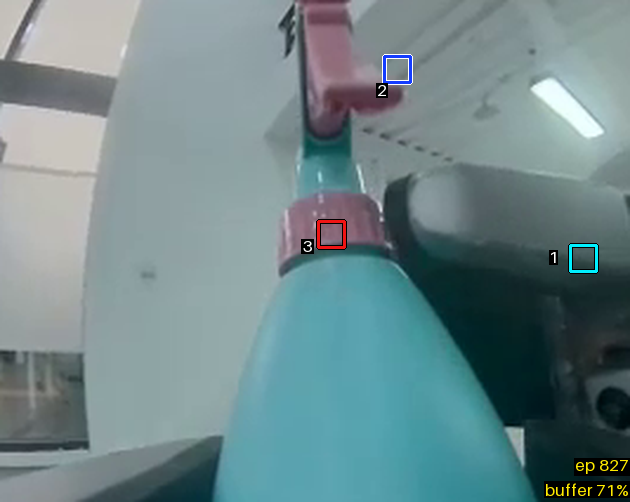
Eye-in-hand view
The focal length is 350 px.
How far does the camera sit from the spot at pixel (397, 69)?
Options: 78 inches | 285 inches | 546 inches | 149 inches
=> 78 inches
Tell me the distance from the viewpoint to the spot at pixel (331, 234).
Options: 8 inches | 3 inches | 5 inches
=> 3 inches
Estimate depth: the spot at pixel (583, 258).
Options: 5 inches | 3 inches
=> 3 inches
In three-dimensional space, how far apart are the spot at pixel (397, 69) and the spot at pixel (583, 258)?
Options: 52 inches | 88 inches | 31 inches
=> 88 inches
